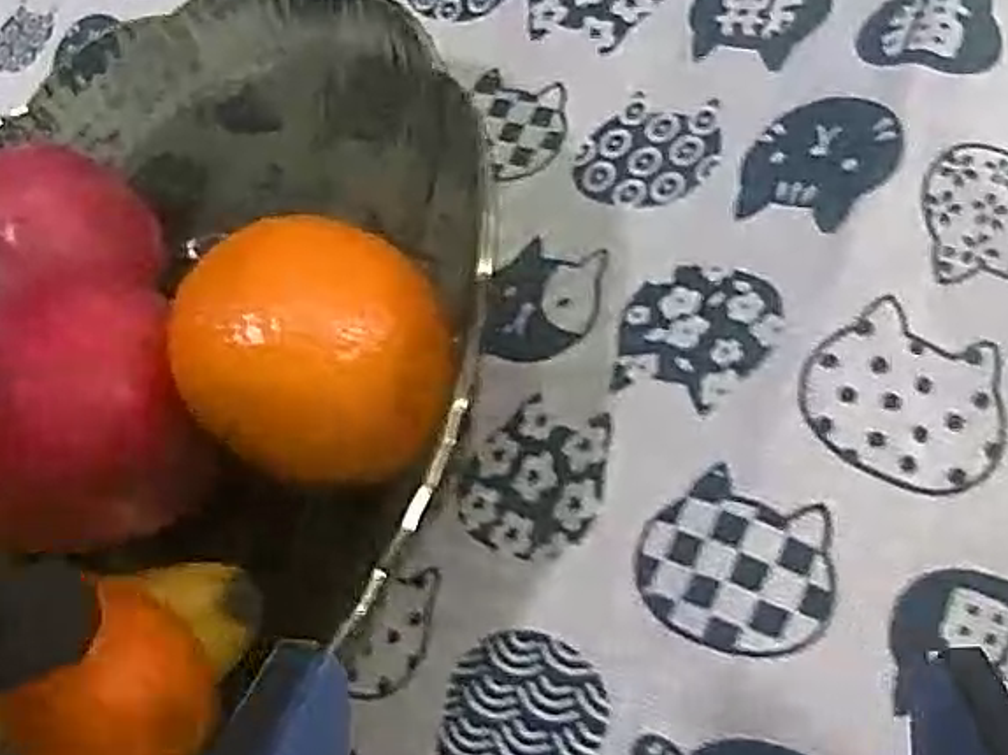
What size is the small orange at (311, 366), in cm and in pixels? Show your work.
True span ≈ 5.6 cm
Opposite edges: (311, 215), (311, 485)
Span in pixels = 485 - 215 = 270 px
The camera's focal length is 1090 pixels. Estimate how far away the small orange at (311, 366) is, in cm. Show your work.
Depth = focal length * true span / span in pixels = 1090 * 5.6 / 270 = 22.6 cm
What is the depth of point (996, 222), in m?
0.218
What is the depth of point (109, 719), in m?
0.188
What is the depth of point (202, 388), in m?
0.217
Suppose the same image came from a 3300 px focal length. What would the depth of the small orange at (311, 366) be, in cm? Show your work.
Depth = focal length * true span / span in pixels = 3300 * 5.6 / 270 = 68.4 cm
